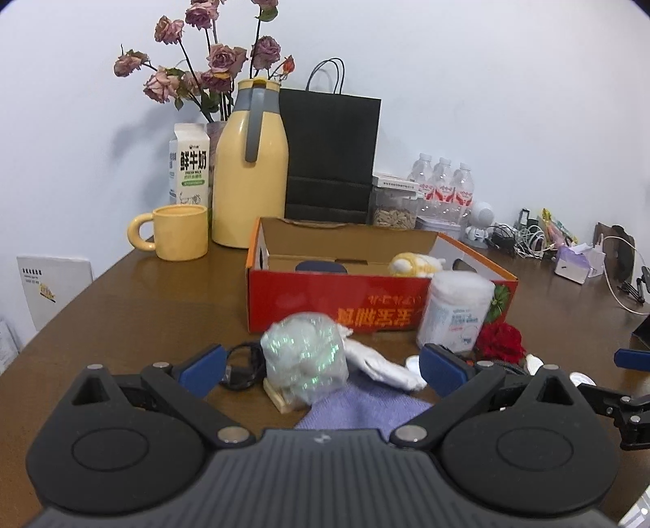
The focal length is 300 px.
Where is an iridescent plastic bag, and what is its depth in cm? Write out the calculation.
Location: (303, 347)
Edges: (266, 365), (344, 352)
Size in pixels = √((344 − 266)² + (365 − 352)²) = 79 px
Real size ≈ 5.3 cm
Distance from the camera = focal length × real size ÷ size in pixels = 300 × 5.3 ÷ 79 = 20.1 cm
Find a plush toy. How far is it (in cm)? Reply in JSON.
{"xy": [407, 265], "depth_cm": 38.8}
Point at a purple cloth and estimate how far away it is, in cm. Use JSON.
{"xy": [366, 404], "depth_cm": 21.1}
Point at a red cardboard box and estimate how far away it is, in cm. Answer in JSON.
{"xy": [353, 288], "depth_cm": 28.8}
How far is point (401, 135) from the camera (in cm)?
72.4
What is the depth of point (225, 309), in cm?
33.6
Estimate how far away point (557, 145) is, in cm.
75.0
